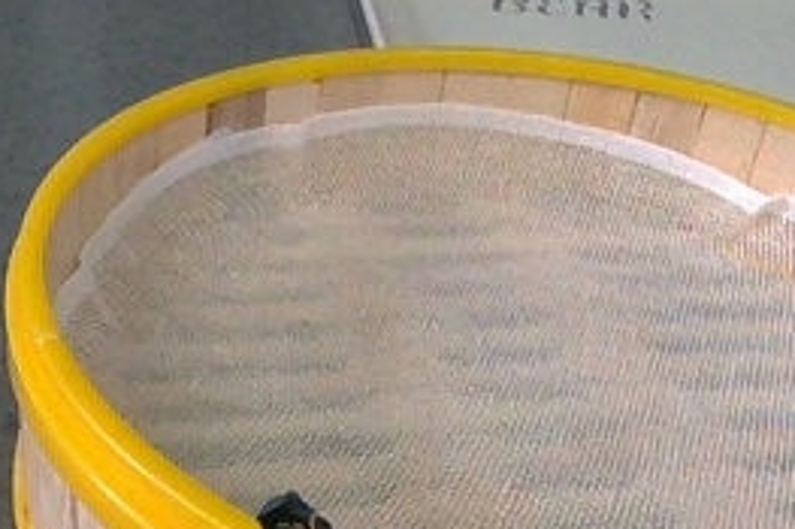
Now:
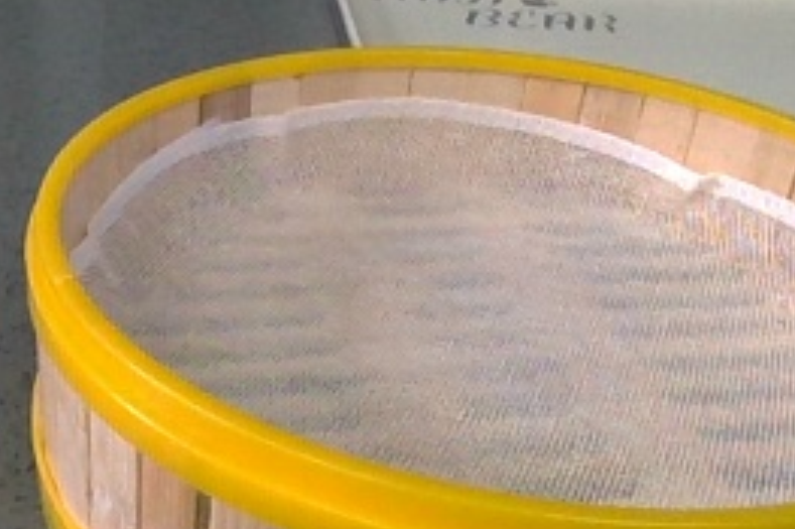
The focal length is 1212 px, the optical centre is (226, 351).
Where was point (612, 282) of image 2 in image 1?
[669, 319]
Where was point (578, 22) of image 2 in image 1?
[612, 8]
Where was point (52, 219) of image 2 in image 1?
[38, 258]
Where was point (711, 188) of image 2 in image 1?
[779, 211]
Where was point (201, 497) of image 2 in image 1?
out of view
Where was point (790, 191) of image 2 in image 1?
out of view
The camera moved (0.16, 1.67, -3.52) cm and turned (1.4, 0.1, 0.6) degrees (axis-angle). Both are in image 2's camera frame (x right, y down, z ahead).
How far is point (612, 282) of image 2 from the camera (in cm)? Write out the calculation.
In image 1: (669, 319)
Lens distortion: small
With the camera's turn undone = (669, 319) rotated by (-1.4, -0.1, -0.6) degrees = (666, 344)
Shift in y = 344 - 282 = 62 px
Pixels from centre = 344 - 351 = -7 px
Depth = (focal length · move down - pixels from centre · move ahead) / shift = (1212 · 1.67 - (-7) · (-3.52)) / 62 = (2024.04 - 24.64) / 62 = 1999.4 / 62 = 32.2 cm
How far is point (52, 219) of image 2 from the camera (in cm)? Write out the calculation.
In image 1: (38, 258)
Lens distortion: small
With the camera's turn undone = (38, 258) rotated by (-1.4, -0.1, -0.6) degrees = (35, 290)
Shift in y = 290 - 219 = 71 px
Pixels from centre = 290 - 351 = -61 px
Depth = (focal length · move down - pixels from centre · move ahead) / shift = (1212 · 1.67 - (-61) · (-3.52)) / 71 = (2024.04 - 214.72) / 71 = 1809.32 / 71 = 25.5 cm
